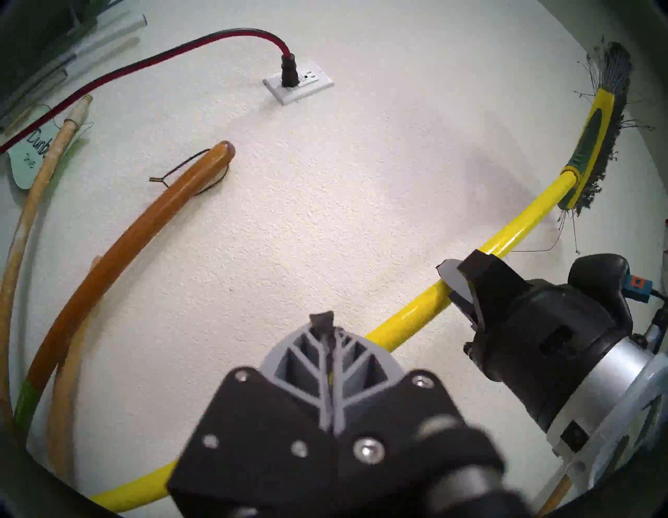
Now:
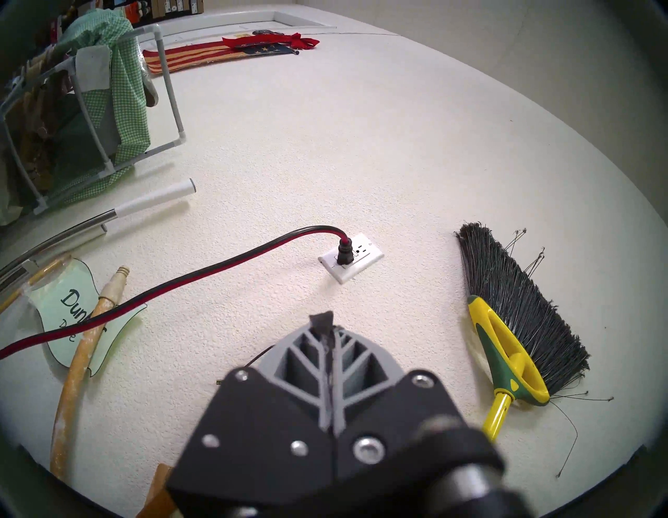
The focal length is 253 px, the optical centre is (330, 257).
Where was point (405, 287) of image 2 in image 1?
[351, 116]
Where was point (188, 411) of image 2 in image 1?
[124, 211]
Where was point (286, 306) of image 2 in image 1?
[223, 121]
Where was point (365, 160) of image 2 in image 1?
out of view
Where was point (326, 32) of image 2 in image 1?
out of view
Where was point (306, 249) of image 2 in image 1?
[248, 68]
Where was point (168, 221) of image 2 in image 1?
[119, 55]
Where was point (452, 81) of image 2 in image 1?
out of view
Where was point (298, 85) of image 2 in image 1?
out of view
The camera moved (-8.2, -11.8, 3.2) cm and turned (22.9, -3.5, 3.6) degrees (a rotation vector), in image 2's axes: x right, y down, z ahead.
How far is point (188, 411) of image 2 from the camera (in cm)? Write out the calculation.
In image 1: (124, 211)
Lens distortion: too large to triangulate
Depth by eye ≈ 30.1 cm
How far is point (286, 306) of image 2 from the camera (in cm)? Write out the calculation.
In image 1: (223, 121)
Lens distortion: too large to triangulate
Depth by eye ≈ 40.6 cm
